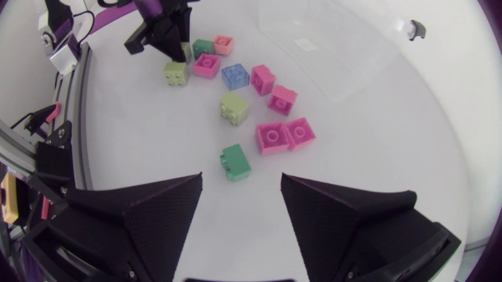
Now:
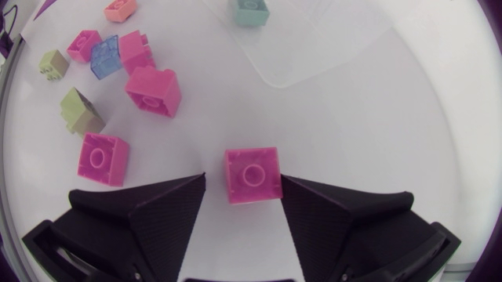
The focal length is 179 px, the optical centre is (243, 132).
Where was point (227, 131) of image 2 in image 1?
[317, 122]
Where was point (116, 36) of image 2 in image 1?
[239, 64]
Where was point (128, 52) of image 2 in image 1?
[264, 77]
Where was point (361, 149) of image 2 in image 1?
[380, 133]
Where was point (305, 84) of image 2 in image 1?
[347, 99]
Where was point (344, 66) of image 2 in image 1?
[366, 87]
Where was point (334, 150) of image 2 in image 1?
[366, 133]
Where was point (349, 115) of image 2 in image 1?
[371, 115]
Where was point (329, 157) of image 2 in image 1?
[364, 136]
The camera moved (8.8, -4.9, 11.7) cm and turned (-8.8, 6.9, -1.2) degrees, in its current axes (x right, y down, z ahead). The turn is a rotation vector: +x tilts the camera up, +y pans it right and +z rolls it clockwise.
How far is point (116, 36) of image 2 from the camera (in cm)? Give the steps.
In image 1: (239, 64)
Lens distortion: too large to triangulate
Depth ~ 11.8 cm
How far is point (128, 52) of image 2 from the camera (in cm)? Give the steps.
In image 1: (264, 77)
Lens distortion: too large to triangulate
Depth ~ 10.2 cm
